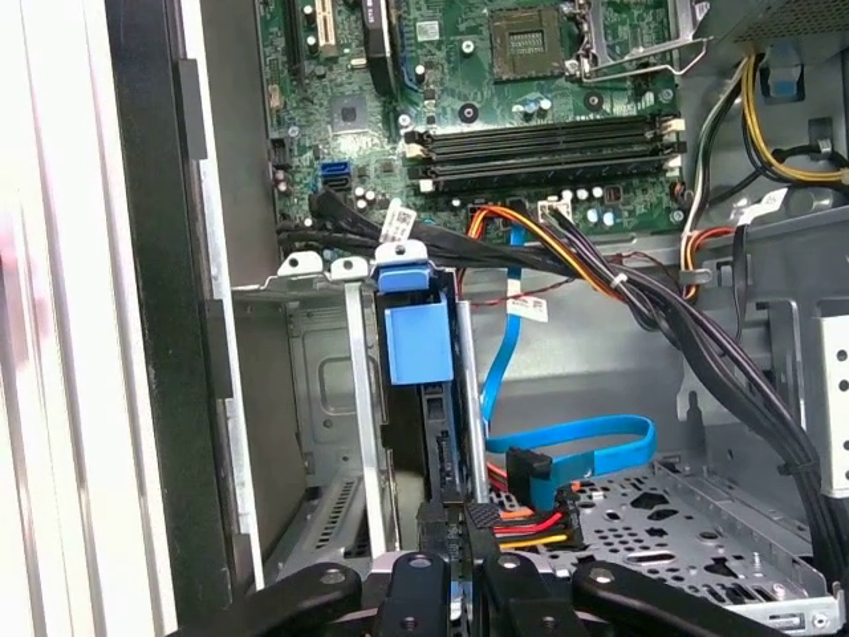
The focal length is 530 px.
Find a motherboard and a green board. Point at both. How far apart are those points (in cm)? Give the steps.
Motherboard: pixel (449, 106), depth ≈ 31.5 cm
Green board: pixel (305, 109), depth ≈ 31.5 cm
Gap in the image plane ≈ 8.6 cm
Depth gap = 31.5 - 31.5 = 0.0 cm
Total distance = sqrt(gap in the image plane^2 + depth gap^2) = sqrt(8.6^2 + 0.0^2) = 8.6 cm
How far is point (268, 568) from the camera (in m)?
0.213
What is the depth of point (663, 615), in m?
0.089
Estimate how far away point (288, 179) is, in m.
0.312
